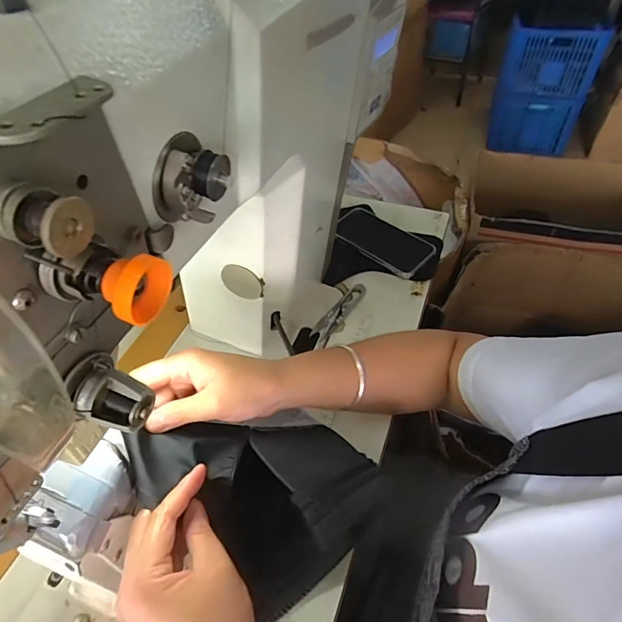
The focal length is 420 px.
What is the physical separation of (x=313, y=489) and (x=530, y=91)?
2.479 meters

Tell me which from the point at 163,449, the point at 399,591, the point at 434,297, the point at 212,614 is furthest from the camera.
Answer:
the point at 434,297

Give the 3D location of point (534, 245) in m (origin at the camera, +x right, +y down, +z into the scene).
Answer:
(0.534, -0.157, 1.002)

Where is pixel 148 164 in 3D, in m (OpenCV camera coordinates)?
(-0.065, -0.059, 0.168)

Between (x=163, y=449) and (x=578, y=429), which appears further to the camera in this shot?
(x=163, y=449)

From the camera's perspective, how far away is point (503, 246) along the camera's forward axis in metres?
1.022

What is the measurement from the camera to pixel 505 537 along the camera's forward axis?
263 mm

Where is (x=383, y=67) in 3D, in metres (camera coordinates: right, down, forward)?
(0.072, -0.242, 0.416)

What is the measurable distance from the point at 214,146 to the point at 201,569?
0.249 meters

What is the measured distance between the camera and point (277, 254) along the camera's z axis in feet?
1.326

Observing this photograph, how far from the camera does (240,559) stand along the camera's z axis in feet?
1.276

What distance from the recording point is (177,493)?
0.944ft

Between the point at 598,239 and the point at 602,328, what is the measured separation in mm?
275

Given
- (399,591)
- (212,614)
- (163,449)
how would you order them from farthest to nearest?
(399,591) > (163,449) > (212,614)

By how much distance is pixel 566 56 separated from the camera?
1.982 m

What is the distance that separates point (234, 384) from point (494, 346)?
252mm

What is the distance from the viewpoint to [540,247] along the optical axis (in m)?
1.003

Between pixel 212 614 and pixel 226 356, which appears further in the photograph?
pixel 226 356

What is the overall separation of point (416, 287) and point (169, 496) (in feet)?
1.481

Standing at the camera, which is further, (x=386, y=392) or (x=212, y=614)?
(x=386, y=392)

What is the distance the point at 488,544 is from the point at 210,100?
0.997 ft

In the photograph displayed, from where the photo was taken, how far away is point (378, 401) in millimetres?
423

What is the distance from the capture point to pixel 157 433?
12.86 inches
